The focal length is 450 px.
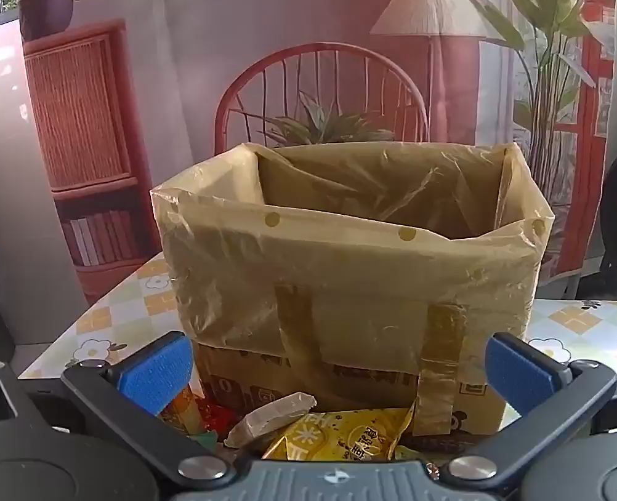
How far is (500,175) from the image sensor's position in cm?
42.7

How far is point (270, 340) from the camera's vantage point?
1.196ft

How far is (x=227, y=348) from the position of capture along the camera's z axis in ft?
1.270

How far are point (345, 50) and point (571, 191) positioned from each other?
643mm

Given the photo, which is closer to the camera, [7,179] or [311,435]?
[311,435]

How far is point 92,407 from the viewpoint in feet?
0.242

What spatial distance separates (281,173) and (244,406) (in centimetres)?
25.5

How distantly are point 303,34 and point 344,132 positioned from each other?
0.196m

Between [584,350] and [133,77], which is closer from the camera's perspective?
[584,350]

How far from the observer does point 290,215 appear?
0.306m

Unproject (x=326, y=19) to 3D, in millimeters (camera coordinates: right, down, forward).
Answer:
(26, -396, 717)

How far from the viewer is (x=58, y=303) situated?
1.265 meters

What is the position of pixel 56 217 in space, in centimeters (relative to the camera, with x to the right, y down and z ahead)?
(-70.3, -8.2, 113.8)

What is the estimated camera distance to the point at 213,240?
0.340 meters

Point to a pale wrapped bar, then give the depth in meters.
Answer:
(270, 418), 0.330 meters

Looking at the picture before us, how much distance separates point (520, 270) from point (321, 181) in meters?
0.276

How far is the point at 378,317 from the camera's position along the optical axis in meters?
0.319

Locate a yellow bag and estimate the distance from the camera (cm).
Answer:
(347,440), 30.1 cm

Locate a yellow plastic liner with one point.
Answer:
(353, 212)
